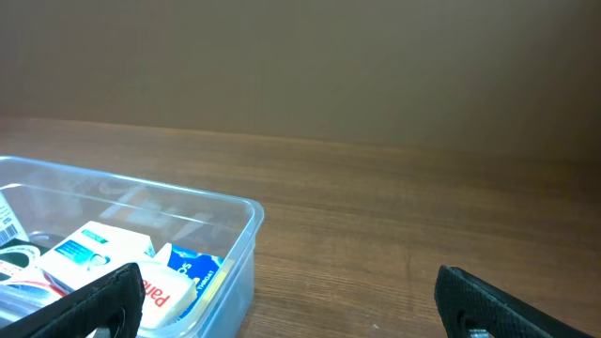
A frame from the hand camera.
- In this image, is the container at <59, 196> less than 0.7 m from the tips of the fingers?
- Yes.
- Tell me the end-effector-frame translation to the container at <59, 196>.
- Left by 0.266 m; down by 0.097 m; forward by 0.217 m.
